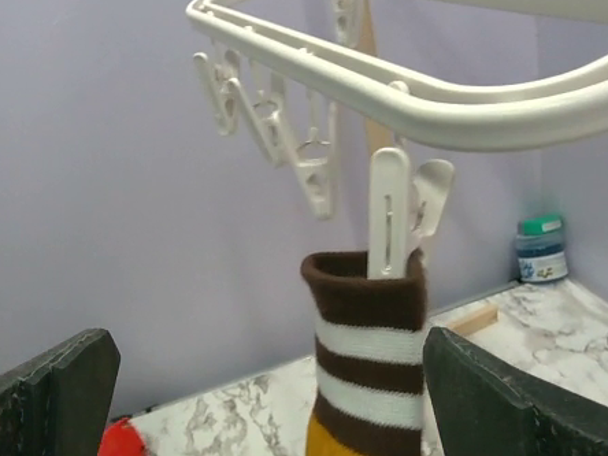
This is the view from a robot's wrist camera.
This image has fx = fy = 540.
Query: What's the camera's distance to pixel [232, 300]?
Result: Around 0.762 m
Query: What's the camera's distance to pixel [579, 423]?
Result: Around 0.078 m
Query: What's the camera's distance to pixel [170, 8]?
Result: Around 0.599 m
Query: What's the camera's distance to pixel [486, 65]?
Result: Around 0.726 m
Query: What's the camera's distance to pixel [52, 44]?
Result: Around 0.583 m
